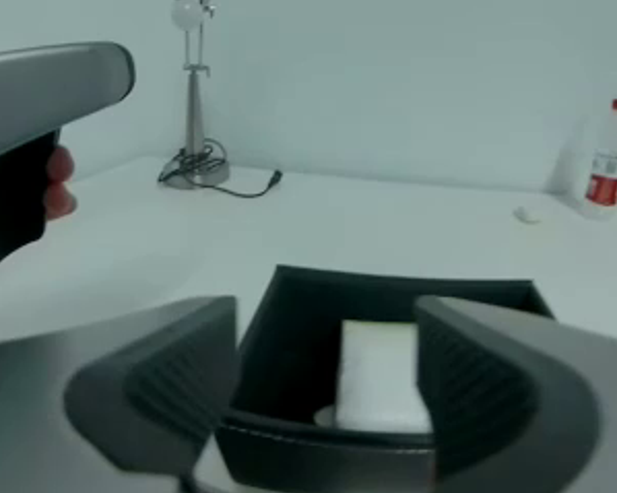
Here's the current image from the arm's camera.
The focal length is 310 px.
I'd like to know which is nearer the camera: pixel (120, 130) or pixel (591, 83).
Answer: pixel (591, 83)
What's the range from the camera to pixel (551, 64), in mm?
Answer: 443 millimeters
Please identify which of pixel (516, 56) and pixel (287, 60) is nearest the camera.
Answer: pixel (516, 56)
